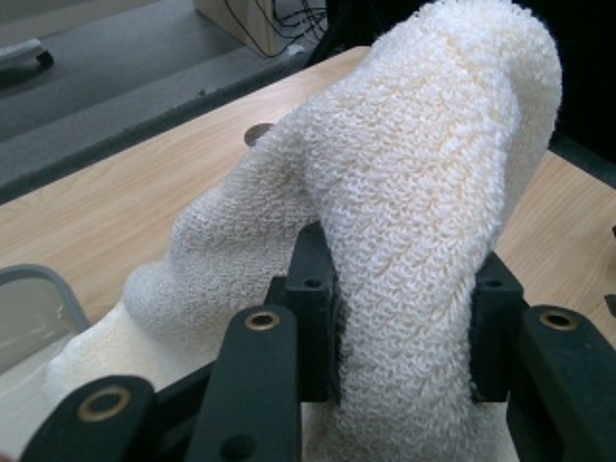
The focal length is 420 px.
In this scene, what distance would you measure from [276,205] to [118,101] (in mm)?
1692

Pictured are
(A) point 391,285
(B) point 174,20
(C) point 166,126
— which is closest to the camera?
(A) point 391,285

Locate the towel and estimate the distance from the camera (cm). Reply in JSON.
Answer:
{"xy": [414, 193], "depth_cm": 7.8}

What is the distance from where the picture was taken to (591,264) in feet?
1.256

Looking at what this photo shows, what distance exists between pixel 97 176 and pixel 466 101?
476 mm

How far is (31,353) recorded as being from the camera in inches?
13.56

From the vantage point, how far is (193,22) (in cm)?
194.4

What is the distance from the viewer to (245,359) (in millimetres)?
62

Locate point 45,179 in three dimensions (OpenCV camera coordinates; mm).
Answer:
(-803, -157, 1335)

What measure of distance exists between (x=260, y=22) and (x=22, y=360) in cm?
160.8

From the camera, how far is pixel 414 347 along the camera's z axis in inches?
2.81

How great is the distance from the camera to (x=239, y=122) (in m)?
0.530

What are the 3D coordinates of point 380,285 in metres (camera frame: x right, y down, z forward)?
(0.013, 0.010, 0.076)

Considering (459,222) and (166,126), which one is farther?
(166,126)

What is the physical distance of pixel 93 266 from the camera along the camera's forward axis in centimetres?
40.2

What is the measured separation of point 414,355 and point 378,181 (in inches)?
1.28

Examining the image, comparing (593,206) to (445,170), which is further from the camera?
(593,206)

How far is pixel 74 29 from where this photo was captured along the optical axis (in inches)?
75.22
